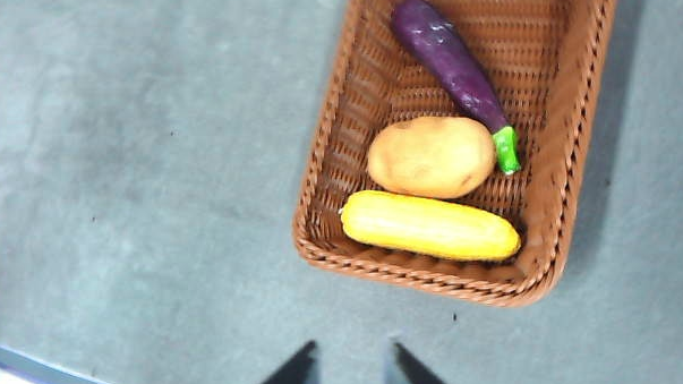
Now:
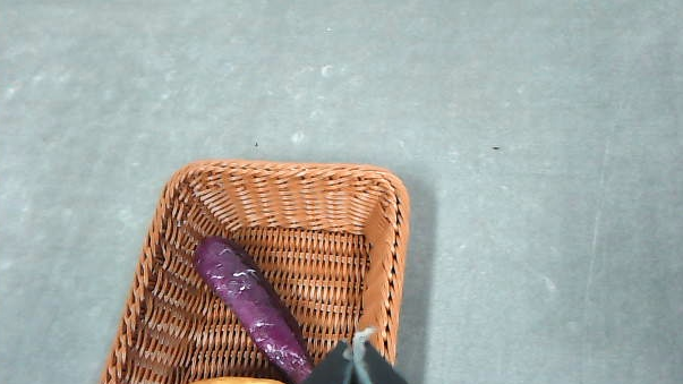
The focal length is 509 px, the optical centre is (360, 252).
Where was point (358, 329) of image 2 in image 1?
[552, 88]
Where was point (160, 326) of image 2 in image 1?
[363, 83]
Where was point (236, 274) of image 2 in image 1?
[434, 28]
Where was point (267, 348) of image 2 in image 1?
[463, 96]
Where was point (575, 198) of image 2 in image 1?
out of view
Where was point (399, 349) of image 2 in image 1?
[593, 111]
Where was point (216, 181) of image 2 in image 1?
out of view
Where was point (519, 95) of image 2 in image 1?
out of view
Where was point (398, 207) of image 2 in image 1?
out of view
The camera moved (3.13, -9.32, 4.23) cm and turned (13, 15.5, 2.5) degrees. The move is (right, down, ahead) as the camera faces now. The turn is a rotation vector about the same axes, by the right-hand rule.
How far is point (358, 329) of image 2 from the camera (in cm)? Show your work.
Same point in image 1: (552, 88)
Lens distortion: small
Corrected for the turn = (552, 88) rotated by (-13, -15.5, -2.5) degrees = (397, 211)
Parallax in y = 211 - 329 = -118 px
Pixels from centre = 211 - 252 = -41 px
Depth = (focal length * move down - pixels from centre * move ahead) / parallax = (509 * (-9.32) - (-41) * 4.23) / (-118) = (-4743.88 - (-173.43)) / (-118) = -4570.45 / (-118) = 38.7 cm
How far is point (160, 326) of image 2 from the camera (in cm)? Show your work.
Same point in image 1: (363, 83)
Lens distortion: small
Corrected for the turn = (363, 83) rotated by (-13, -15.5, -2.5) degrees = (220, 204)
Parallax in y = 204 - 326 = -122 px
Pixels from centre = 204 - 252 = -48 px
Depth = (focal length * move down - pixels from centre * move ahead) / parallax = (509 * (-9.32) - (-48) * 4.23) / (-122) = (-4743.88 - (-203.04)) / (-122) = -4540.84 / (-122) = 37.2 cm
